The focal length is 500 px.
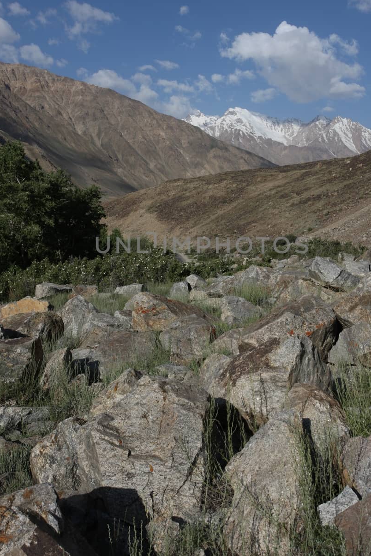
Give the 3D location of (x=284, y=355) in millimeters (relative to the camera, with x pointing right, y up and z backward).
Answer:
(762, -594, -3842)

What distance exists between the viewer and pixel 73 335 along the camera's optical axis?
7.09m

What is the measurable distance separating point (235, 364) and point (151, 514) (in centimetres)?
139

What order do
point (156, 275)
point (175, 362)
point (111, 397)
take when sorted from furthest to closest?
point (156, 275) → point (175, 362) → point (111, 397)

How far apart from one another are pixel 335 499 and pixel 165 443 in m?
1.10

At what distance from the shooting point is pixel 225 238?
123 feet

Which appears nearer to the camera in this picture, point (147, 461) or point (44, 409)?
point (147, 461)

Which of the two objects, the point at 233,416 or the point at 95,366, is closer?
the point at 233,416

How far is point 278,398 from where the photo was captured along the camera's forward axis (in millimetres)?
3736

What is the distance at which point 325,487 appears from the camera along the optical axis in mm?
2924

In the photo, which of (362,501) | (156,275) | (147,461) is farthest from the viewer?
(156,275)

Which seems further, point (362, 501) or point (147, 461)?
point (147, 461)

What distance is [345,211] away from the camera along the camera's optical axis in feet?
107

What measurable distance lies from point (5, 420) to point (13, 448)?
0.60 meters

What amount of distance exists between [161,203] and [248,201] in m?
11.8

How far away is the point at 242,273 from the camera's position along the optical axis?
10.8 meters

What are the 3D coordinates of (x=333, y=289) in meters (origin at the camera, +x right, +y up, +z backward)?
(2.47, -0.19, -8.29)

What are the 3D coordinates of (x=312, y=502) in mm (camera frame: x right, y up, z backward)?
(679, -1197, -2734)

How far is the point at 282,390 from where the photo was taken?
12.3 ft

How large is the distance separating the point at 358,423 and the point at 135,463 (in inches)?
59.5

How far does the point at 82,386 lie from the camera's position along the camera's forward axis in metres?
5.12

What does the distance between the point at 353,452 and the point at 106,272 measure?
442 inches

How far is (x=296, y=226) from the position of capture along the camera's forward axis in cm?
3431
